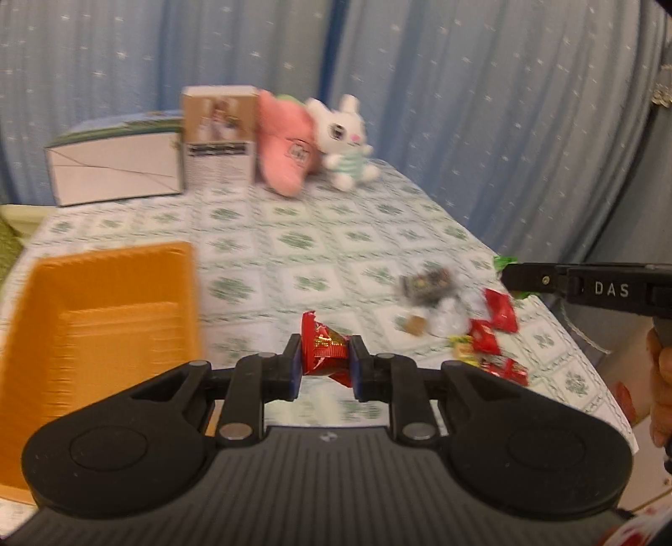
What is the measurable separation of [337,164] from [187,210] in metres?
0.292

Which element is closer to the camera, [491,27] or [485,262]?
[485,262]

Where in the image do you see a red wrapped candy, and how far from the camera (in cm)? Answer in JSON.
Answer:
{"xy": [325, 355], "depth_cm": 13.4}

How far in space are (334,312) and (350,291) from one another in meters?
0.044

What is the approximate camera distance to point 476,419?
0.196 feet

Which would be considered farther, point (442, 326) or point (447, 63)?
point (447, 63)

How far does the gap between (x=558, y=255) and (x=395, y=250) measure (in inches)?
39.25

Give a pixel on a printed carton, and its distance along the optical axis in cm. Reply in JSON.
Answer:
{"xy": [221, 142], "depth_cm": 51.3}

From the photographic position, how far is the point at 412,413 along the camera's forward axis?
0.067m

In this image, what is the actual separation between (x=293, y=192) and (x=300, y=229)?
0.322 feet

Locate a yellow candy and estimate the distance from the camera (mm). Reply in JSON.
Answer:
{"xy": [464, 350], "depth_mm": 335}

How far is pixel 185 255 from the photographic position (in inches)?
12.18

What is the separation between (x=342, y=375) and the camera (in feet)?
0.453

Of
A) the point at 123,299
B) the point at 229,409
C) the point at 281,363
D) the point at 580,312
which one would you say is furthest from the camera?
the point at 580,312

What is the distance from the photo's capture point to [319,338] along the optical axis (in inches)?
5.65

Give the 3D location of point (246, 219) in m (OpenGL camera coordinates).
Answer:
(-0.132, 0.074, -0.489)

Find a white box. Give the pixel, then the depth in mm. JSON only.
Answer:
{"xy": [117, 167], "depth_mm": 446}

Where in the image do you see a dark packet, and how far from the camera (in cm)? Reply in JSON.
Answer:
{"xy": [428, 281], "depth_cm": 39.5}

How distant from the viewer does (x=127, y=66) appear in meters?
0.593

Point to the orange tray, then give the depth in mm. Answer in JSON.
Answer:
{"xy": [105, 269], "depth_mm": 285}

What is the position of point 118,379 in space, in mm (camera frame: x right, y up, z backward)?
(-208, -112, -245)

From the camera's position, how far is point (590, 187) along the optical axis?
844 mm

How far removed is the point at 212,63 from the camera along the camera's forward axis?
2.145 feet
